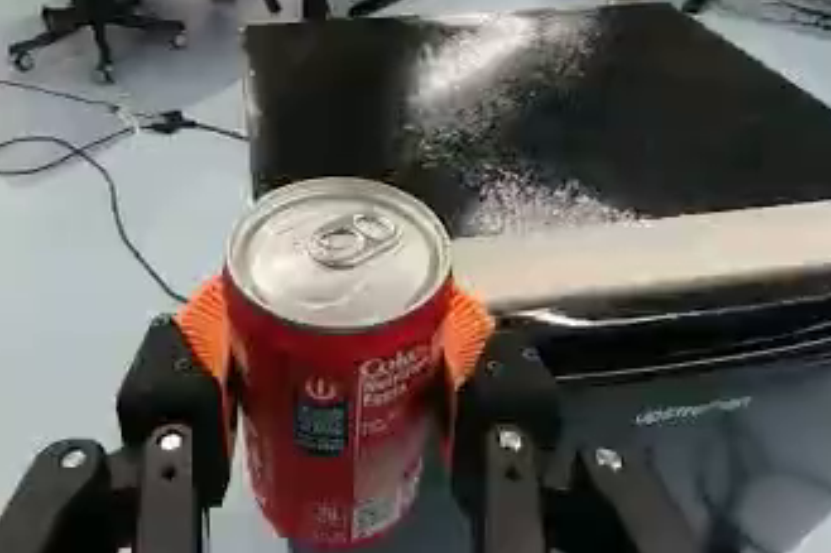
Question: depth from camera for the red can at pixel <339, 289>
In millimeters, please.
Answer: 145 mm

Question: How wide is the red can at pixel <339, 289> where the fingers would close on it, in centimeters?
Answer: 5.2 cm

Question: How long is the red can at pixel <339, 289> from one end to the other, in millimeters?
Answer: 111 mm

